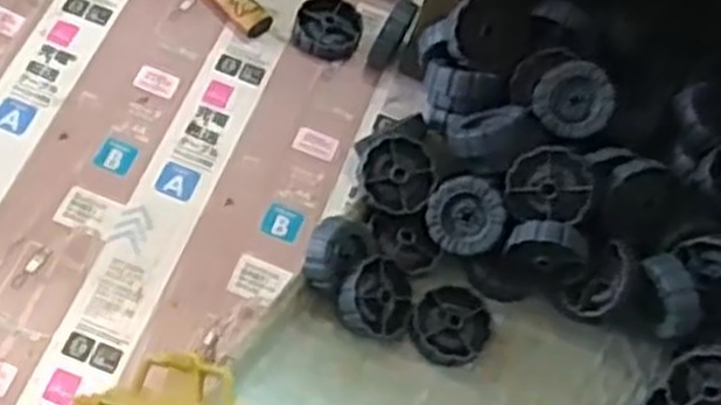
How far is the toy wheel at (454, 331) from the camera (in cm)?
45.3
